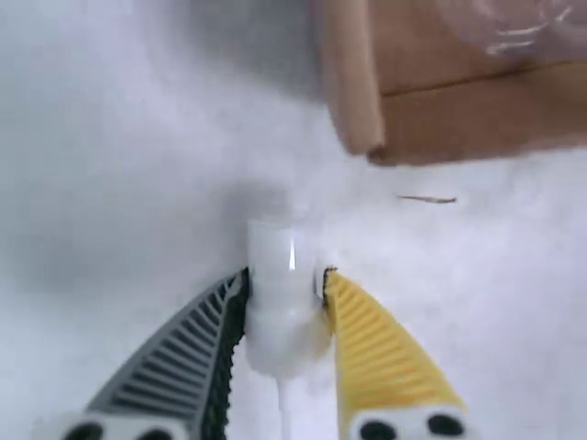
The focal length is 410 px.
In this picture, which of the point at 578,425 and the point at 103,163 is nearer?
the point at 103,163

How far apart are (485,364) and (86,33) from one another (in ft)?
0.52

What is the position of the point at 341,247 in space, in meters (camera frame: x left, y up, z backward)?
(-0.014, -0.008, -0.127)

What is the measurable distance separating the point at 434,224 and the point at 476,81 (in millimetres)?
41

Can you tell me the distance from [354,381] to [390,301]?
0.05 metres

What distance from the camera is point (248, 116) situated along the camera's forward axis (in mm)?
113

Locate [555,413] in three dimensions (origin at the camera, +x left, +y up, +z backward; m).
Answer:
(-0.095, -0.070, -0.150)

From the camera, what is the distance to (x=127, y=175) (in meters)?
0.12

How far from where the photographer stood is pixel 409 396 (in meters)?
0.09

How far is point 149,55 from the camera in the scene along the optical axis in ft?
0.35

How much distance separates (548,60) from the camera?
0.11 m

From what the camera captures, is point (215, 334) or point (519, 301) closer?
point (215, 334)

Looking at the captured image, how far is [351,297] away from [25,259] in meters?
0.10

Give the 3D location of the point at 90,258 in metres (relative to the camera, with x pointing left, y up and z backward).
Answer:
(0.063, -0.011, -0.127)

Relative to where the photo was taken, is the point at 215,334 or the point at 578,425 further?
the point at 578,425

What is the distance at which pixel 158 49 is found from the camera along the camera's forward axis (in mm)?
107

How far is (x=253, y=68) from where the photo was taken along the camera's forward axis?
0.357 ft

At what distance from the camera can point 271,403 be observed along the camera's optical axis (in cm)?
14.6

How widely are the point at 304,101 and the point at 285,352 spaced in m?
0.07

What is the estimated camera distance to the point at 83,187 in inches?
4.70

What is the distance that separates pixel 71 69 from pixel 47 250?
5.4 centimetres
